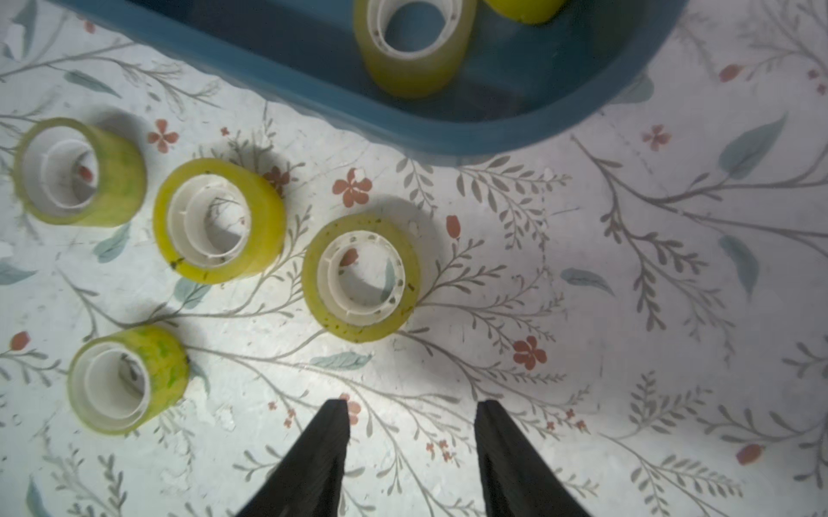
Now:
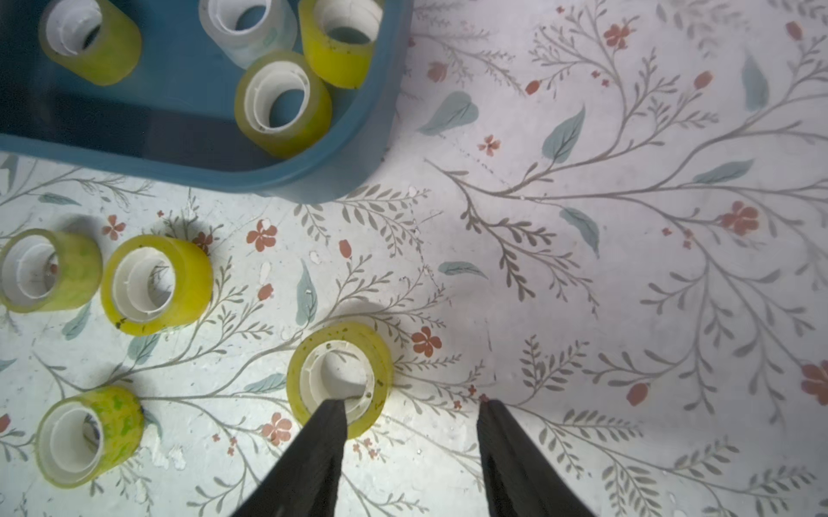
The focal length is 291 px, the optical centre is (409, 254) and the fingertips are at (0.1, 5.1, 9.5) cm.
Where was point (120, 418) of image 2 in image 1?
[166, 367]
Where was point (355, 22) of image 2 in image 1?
out of view
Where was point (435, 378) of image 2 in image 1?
[532, 393]
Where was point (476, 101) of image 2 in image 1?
[653, 75]
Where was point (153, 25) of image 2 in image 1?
out of view
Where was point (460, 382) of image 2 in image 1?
[559, 403]
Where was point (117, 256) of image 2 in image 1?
[175, 178]
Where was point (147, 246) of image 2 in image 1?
[216, 174]
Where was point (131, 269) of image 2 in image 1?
[191, 198]
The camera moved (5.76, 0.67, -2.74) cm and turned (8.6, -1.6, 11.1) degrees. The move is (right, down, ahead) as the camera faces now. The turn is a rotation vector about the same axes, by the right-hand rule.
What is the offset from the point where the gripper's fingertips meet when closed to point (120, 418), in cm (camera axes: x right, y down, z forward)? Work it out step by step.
Same point in image 1: (166, 367)
Lens distortion: small
Corrected for the turn = (166, 367) rotated by (-8.6, 1.6, -11.1) degrees = (191, 466)
Disparity in x = 191 - 120 = 71 px
Pixels from centre = 191 - 409 = -218 px
Depth = (focal length · move right - pixels from centre · move ahead) / disparity = (291 · 5.76 - (-218) · (-2.74)) / 71 = (1676.16 - 597.32) / 71 = 1078.84 / 71 = 15.2 cm
Right of the camera ≈ -15.2 cm
Down from the camera ≈ 8.1 cm
Offset = (right, down, depth) - fingertips = (-15.2, 8.1, 15.2) - (0.1, 5.1, 9.5) = (-15.3, 3.0, 5.7) cm
Would closing now pinch that exact spot? no
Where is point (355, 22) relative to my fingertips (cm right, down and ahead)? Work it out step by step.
Same point in image 1: out of view, so can't triangulate
Estimated depth ≈ 15.6 cm
Right of the camera ≈ -3.0 cm
Down from the camera ≈ -11.6 cm
Offset = (right, down, depth) - fingertips = (-3.0, -11.6, 15.6) - (0.1, 5.1, 9.5) = (-3.1, -16.7, 6.1) cm
Would closing now pinch that exact spot? no
